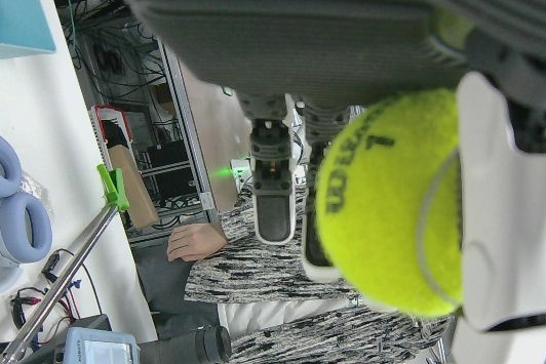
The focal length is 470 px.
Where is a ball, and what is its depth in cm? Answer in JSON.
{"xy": [388, 178], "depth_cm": 9.8}
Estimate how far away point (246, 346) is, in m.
1.335
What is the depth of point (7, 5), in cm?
73.5
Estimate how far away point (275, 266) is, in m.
1.329
